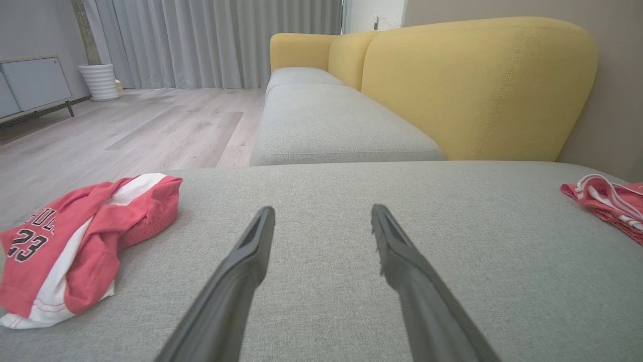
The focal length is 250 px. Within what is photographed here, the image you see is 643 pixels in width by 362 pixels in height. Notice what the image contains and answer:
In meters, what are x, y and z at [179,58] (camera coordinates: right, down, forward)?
(-1.906, -1.791, 3.209)

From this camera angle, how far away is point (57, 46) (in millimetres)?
2204

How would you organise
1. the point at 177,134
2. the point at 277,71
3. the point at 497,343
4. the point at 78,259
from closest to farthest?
the point at 497,343 → the point at 78,259 → the point at 177,134 → the point at 277,71

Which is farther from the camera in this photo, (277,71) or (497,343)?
(277,71)

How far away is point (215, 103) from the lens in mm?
2603

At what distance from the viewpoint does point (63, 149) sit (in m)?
1.455

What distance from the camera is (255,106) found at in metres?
2.558

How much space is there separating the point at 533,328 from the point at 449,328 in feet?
0.795

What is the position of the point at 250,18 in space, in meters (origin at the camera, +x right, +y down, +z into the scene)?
(-0.919, -2.251, 3.108)

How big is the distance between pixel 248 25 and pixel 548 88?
3.549 metres

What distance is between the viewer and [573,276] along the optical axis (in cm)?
25.5

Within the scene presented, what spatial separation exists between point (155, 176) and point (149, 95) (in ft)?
11.241

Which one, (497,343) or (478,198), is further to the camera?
(478,198)

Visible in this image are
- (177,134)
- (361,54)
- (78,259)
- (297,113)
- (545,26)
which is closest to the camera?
(78,259)

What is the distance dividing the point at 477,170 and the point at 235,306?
0.531 metres

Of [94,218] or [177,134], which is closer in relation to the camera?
[94,218]

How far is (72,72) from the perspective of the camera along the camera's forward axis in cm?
237.9

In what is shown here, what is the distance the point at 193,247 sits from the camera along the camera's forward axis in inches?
10.97

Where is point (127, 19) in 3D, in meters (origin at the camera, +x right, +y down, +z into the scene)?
(-2.431, -2.167, 2.915)

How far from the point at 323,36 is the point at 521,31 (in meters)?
2.434

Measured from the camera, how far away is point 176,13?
2961 millimetres

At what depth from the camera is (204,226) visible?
1.015 feet

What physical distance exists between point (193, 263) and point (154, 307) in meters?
0.053
